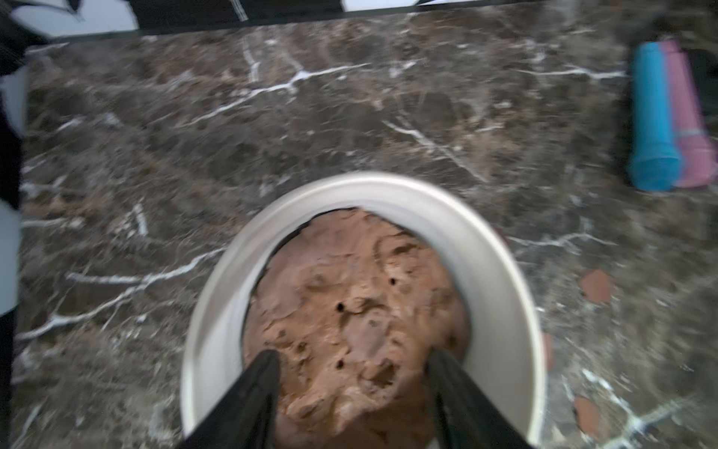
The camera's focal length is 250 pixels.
The distance between the lens and point x=573, y=270 is 34 centimetres.
In this image, the depth of point x=304, y=199 is roughly 16 centimetres.
From the viewpoint of this photo, point x=307, y=347 is 19 centimetres away.
distance from point x=295, y=163 to point x=165, y=17 is roughly 28 centimetres
In camera coordinates, point x=165, y=17 has a depth of 37 centimetres.
Relative to point x=57, y=358, point x=200, y=16 is further back by 10 centimetres.
